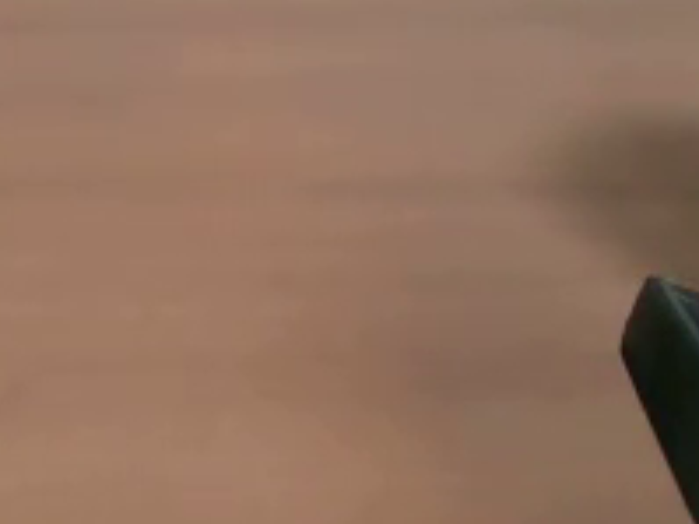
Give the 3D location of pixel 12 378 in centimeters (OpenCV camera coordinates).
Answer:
(-13.7, 4.6, 44.8)

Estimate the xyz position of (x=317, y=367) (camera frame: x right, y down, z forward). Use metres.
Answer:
(-0.014, 0.044, 0.479)

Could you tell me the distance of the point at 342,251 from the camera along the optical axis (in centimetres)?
55.4

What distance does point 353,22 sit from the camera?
0.80m

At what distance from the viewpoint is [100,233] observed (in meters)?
0.55

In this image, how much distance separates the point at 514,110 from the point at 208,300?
269mm

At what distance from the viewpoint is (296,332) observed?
1.628 ft

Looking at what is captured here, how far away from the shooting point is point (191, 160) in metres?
0.62

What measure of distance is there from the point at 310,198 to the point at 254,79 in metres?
0.15

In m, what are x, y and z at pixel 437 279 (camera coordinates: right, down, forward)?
(0.038, 0.009, 0.542)

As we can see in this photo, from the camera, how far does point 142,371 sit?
18.22 inches

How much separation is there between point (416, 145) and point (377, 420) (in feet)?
0.78

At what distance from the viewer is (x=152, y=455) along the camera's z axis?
421 millimetres

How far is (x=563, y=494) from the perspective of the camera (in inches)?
17.02

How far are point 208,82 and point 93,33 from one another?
104mm

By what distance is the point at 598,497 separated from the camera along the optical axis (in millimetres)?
433

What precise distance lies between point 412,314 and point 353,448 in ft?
0.31
